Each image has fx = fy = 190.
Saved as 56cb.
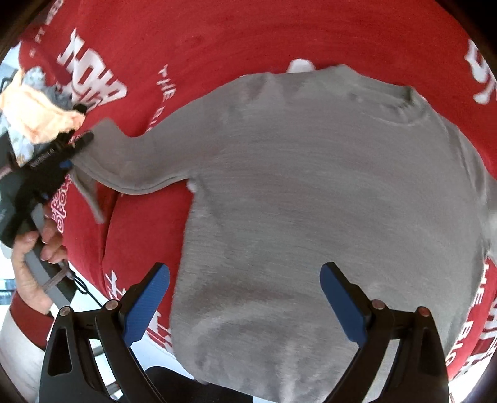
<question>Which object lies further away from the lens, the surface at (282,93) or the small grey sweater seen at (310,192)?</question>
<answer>surface at (282,93)</answer>
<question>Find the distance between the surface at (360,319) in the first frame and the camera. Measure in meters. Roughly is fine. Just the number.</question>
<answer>0.06</answer>
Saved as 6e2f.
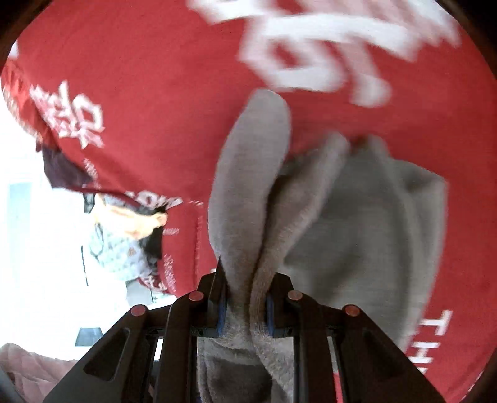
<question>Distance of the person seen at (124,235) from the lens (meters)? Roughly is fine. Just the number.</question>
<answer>0.93</answer>
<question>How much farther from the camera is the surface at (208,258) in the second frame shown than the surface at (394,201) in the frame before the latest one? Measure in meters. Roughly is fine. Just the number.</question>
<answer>0.38</answer>
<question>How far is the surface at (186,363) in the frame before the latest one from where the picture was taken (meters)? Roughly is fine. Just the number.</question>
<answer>0.19</answer>
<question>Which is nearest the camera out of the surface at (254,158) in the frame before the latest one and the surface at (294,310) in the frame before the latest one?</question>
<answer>surface at (294,310) in the frame before the latest one</answer>
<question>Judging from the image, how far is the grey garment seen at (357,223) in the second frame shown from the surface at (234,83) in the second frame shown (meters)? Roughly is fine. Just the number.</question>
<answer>0.16</answer>
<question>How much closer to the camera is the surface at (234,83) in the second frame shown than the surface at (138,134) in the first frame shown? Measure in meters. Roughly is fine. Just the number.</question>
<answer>0.17</answer>
